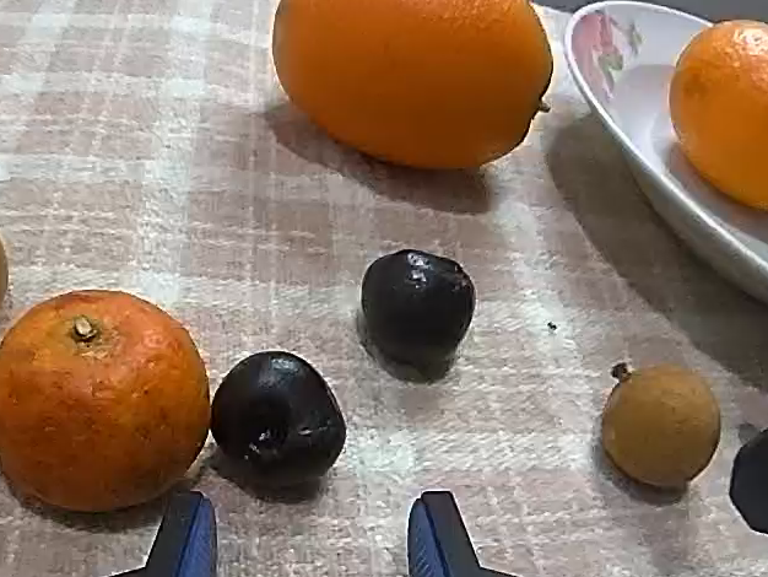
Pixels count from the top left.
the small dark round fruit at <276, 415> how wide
2.4 cm

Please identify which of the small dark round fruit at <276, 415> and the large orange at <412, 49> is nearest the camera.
the small dark round fruit

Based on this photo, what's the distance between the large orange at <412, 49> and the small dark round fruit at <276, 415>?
9.8 cm

